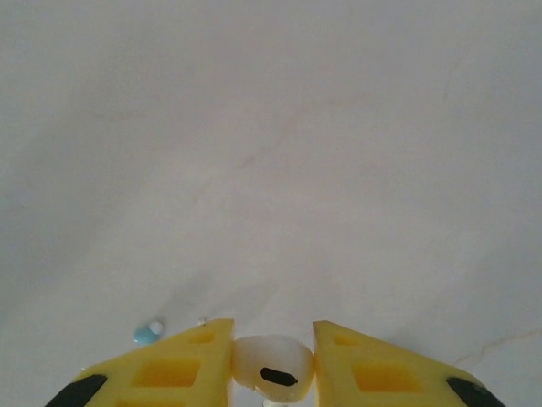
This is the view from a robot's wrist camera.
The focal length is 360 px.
Guess how far the teal earbud at 146,334 is from the lens. (in cm)
=> 32.5
Point 349,5 or the white earbud at 273,360: which one is nearer the camera?
=> white earbud at 273,360
What depth does the camera see point 30,53 at, in cm?
=> 39.6
How far away from the viewer does point 220,283 sit, in cm?
=> 33.3
Calculate the distance from point 231,356 to the white earbud at 273,360. (in cm)
=> 1.0
Which is at a greater distance from the camera, point 72,66 or point 231,356?
=> point 72,66
Estimate depth: point 508,386. (in cm)
=> 29.3
